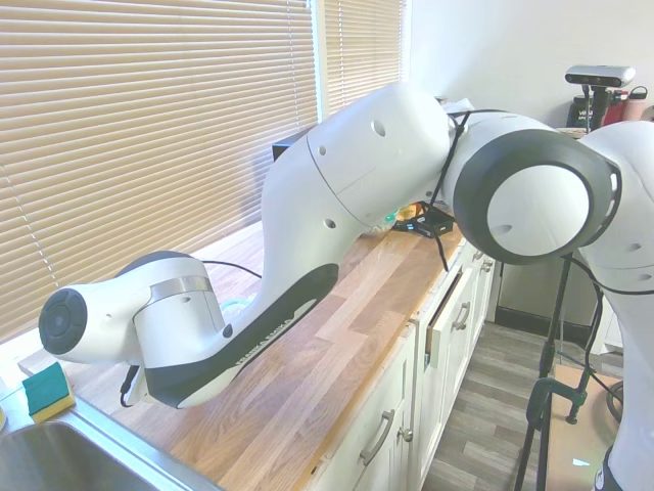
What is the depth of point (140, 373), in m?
0.58
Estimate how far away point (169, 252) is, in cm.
48.5
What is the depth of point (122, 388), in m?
0.56
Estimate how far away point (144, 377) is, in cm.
57.5
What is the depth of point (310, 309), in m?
0.41
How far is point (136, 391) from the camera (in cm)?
57.3
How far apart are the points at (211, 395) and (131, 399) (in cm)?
21.2
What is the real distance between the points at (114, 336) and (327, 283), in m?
0.25
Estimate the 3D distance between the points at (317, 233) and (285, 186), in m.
0.05
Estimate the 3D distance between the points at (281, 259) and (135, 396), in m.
0.37
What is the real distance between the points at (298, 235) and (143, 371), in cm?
37.4
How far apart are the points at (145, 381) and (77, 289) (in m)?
0.20
